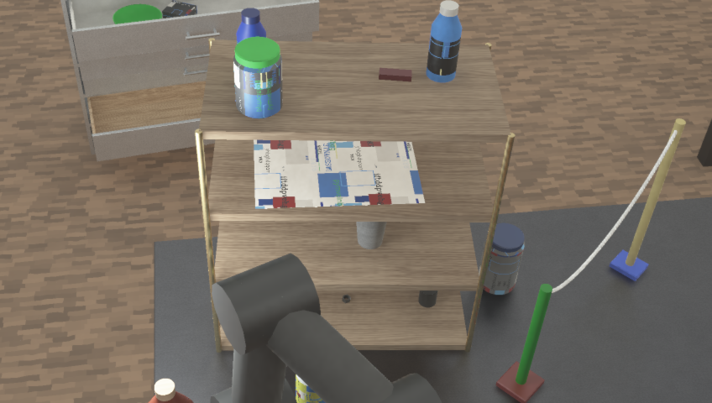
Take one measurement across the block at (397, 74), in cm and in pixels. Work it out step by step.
True size ≈ 5.4 cm
Opposite edges: (379, 73), (410, 75)
Apparent size = √((410 − 379)² + (75 − 73)²) = 31 px
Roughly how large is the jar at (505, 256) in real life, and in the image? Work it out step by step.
True size ≈ 15.5 cm
Opposite edges: (498, 294), (512, 225)
Apparent size = √((512 − 498)² + (294 − 225)²) = 70 px
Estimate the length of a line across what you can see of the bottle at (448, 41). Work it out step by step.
True size ≈ 4.9 cm
Opposite edges: (430, 39), (459, 43)
Apparent size = √((459 − 430)² + (43 − 39)²) = 29 px
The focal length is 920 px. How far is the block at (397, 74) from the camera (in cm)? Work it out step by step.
Depth = focal length × true size ÷ apparent size = 920 × 5.4 ÷ 31 = 160.3 cm
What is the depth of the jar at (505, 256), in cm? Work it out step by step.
Depth = focal length × true size ÷ apparent size = 920 × 15.5 ÷ 70 = 203.7 cm
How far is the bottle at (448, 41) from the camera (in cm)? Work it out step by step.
Depth = focal length × true size ÷ apparent size = 920 × 4.9 ÷ 29 = 155.4 cm
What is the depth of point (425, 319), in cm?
188.4
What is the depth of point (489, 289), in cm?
195.1
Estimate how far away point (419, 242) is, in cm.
179.3
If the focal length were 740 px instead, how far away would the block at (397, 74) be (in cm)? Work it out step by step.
Depth = focal length × true size ÷ apparent size = 740 × 5.4 ÷ 31 = 128.9 cm
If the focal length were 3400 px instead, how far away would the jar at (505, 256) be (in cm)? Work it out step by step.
Depth = focal length × true size ÷ apparent size = 3400 × 15.5 ÷ 70 = 752.9 cm
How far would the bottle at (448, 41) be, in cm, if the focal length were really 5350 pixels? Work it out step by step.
Depth = focal length × true size ÷ apparent size = 5350 × 4.9 ÷ 29 = 904.0 cm
